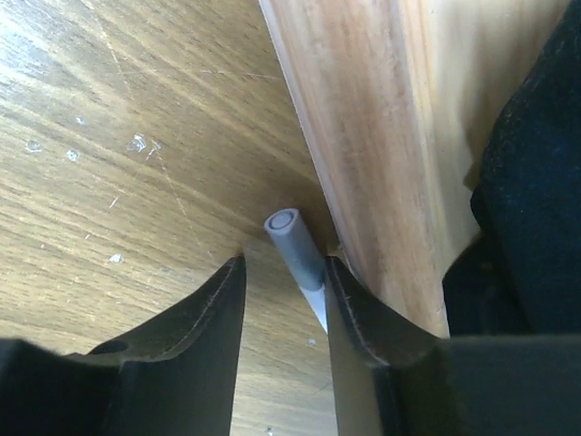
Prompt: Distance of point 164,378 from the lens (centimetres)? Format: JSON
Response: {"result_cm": 6.3}

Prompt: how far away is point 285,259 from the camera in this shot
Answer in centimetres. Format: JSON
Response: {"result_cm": 14.6}

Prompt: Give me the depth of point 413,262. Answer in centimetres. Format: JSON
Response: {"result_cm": 9.6}

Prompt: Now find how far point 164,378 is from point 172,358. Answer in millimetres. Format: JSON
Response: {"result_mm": 4}

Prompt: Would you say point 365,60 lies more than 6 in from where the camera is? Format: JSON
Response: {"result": false}

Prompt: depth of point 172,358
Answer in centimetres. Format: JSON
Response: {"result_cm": 6.7}

